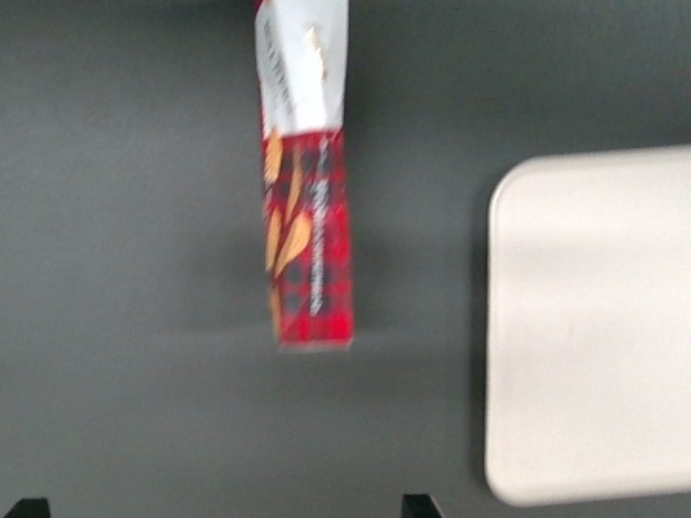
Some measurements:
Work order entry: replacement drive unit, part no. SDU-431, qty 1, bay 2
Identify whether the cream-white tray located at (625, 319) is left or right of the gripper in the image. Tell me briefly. The answer is right.
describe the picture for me A long, narrow red plaid and white packet and a pale, rounded-corner tray-like object are seen against a dark grey surface, with two small black tips at the bottom edge.
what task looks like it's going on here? Possibly picking and placing a packet
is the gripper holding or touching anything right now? No, the black tips at the bottom edge don't appear to be holding or touching anything.
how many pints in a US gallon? There are 8 US pints in a US gallon.
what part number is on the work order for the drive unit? The part number is SDU-431.
